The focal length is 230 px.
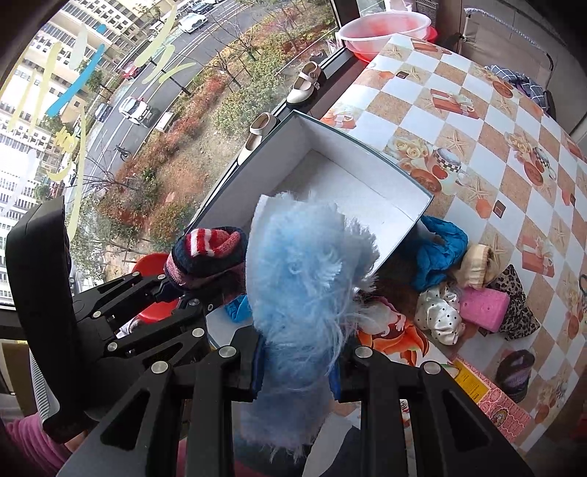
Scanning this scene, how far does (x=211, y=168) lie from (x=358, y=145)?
1883 mm

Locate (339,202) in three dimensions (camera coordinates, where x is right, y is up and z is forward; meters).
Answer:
(0.063, 0.069, 0.316)

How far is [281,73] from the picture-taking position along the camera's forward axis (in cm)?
190.4

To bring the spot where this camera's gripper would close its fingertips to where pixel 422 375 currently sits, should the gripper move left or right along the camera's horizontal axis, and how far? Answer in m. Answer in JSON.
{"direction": "right", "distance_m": 0.042}

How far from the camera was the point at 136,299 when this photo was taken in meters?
0.136

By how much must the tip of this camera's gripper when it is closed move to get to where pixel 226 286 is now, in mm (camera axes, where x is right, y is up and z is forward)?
(-51, 11, 28)

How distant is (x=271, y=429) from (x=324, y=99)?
43.32 inches

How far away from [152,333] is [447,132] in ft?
1.458

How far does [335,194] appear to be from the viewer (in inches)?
12.60

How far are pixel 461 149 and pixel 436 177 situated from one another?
0.266 ft

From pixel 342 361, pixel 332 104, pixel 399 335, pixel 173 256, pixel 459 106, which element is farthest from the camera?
pixel 332 104

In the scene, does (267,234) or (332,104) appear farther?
(332,104)

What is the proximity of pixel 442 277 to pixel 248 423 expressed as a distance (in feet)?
0.794

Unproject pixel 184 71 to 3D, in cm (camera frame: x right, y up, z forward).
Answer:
(-168.4, 271.0, 229.2)

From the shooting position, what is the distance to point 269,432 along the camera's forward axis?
8.5 centimetres

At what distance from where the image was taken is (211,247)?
0.139 m

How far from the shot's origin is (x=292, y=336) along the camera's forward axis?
84 mm

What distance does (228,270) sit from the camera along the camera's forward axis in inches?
6.09

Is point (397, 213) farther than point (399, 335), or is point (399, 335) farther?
point (397, 213)

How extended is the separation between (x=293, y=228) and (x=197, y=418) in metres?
0.072

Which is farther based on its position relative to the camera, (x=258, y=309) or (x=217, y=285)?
(x=217, y=285)

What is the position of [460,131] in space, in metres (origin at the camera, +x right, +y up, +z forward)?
(0.278, 0.202, 0.266)

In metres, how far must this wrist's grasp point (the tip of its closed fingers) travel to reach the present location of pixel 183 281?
0.077

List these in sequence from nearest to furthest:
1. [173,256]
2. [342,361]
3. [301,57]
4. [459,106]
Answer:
[342,361] → [173,256] → [459,106] → [301,57]

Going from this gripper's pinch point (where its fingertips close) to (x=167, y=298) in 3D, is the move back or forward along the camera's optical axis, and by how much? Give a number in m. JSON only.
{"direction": "forward", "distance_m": 0.019}

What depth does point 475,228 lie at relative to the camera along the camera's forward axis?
24.9cm

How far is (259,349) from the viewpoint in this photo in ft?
0.270
